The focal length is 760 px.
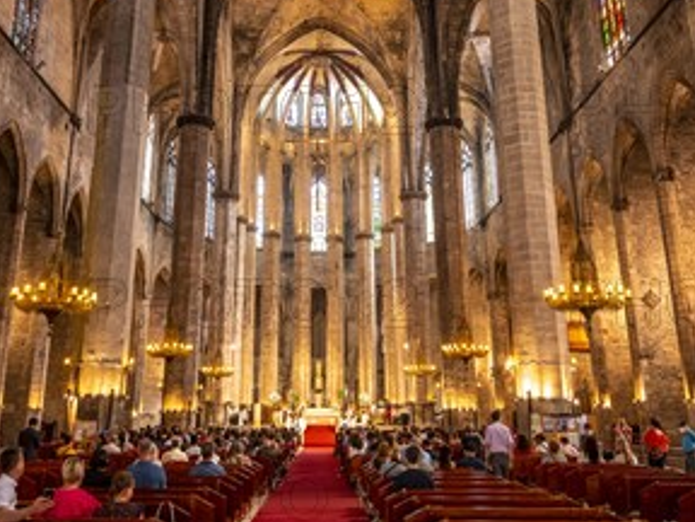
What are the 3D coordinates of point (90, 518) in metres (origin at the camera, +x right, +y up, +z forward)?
(-1.70, -1.68, 5.20)

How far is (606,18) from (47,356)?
1993 cm

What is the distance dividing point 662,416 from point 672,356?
165 centimetres

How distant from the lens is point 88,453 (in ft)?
39.7

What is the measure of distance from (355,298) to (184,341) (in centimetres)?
2296

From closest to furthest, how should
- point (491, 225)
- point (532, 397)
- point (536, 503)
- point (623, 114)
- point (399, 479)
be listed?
point (536, 503), point (399, 479), point (532, 397), point (623, 114), point (491, 225)

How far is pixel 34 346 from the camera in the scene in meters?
22.7

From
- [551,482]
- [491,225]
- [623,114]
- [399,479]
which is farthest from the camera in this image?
[491,225]

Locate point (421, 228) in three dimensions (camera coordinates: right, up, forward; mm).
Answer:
(3132, 1475, 32974)

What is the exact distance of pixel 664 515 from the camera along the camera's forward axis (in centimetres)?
776

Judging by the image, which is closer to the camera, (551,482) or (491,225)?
(551,482)

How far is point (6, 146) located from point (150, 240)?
12.5 m

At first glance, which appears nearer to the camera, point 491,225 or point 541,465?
point 541,465

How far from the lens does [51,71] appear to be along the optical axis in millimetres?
22554

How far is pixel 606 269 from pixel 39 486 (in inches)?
809

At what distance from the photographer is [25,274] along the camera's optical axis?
23.3 meters

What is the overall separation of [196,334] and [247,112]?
46.7 feet

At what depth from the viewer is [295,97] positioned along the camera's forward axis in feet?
144

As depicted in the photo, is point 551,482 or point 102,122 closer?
point 551,482

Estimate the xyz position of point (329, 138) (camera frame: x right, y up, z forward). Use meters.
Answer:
(-1.09, 7.17, 43.99)

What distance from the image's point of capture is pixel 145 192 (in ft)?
105

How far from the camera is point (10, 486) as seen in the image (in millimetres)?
5820

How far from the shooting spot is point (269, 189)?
42.0 metres
